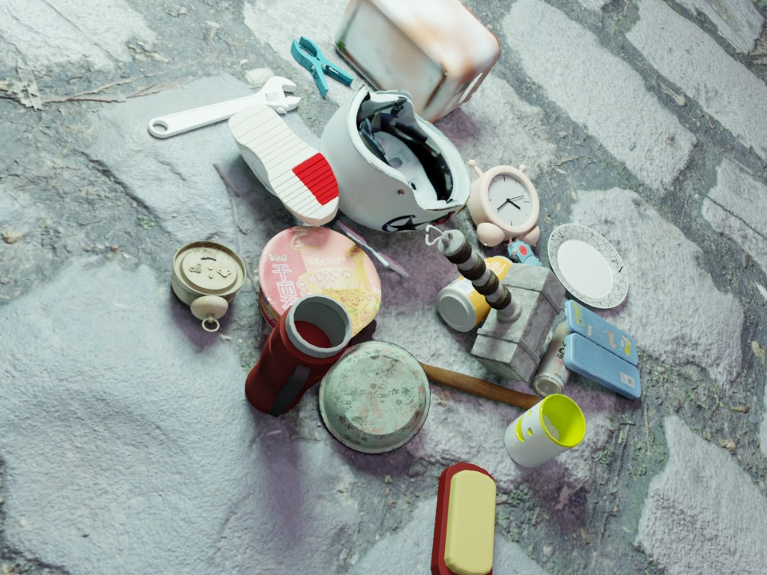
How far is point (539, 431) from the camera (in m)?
1.070
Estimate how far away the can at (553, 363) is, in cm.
123.6
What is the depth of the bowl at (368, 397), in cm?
100.5
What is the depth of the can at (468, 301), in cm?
120.4
